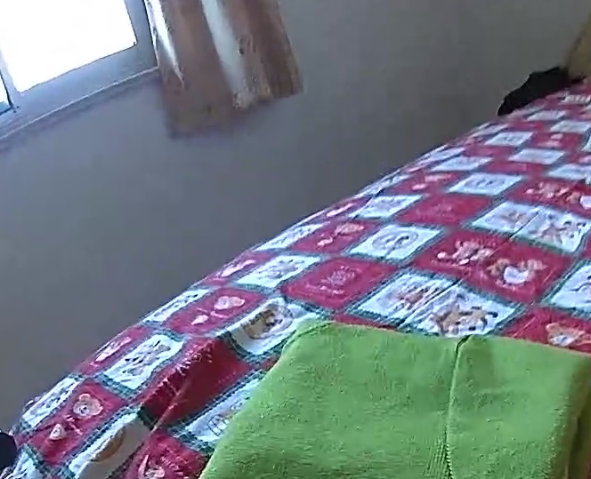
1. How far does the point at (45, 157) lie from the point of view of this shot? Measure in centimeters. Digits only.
130.6
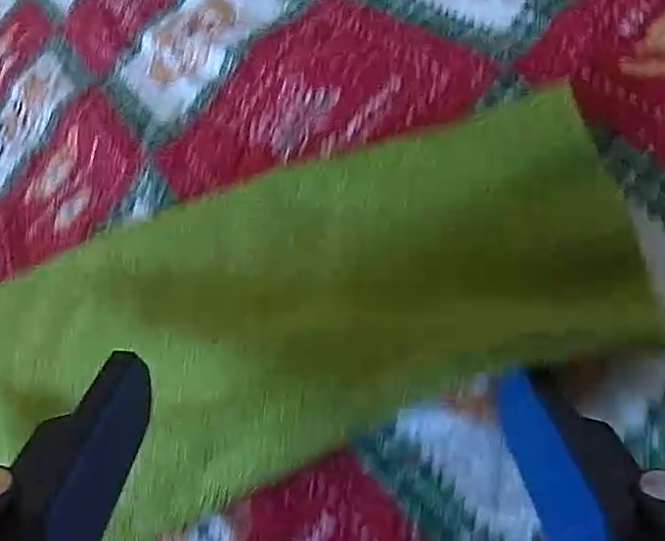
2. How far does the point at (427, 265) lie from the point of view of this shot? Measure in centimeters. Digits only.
14.1
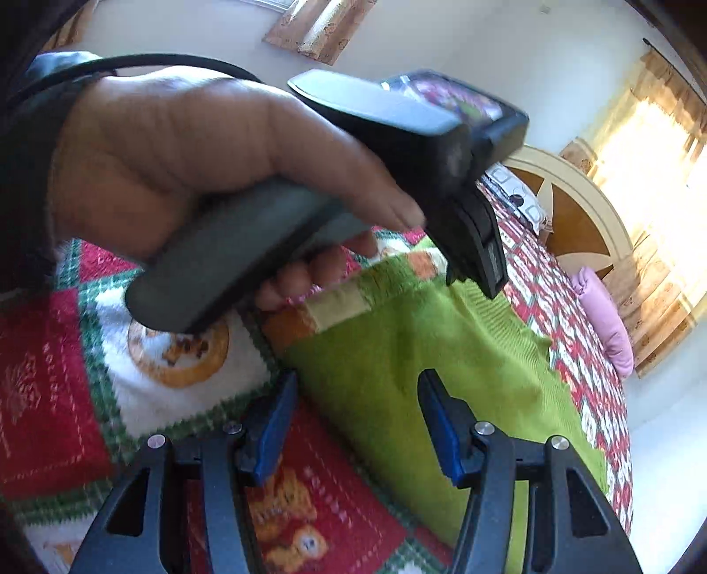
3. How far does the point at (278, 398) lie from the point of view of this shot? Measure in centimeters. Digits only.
9.3
